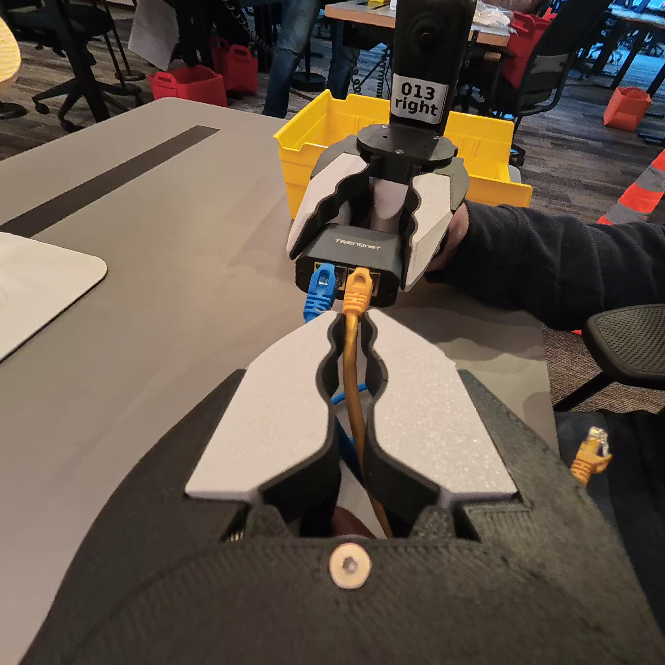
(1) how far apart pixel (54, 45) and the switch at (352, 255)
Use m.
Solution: 3.01 metres.
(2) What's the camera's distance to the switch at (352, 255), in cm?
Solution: 16 centimetres.
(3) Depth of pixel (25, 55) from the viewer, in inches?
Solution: 132 inches.
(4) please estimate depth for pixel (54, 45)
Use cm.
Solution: 209 centimetres.
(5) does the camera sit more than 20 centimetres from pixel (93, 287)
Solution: Yes.
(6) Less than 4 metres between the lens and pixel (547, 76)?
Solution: Yes.
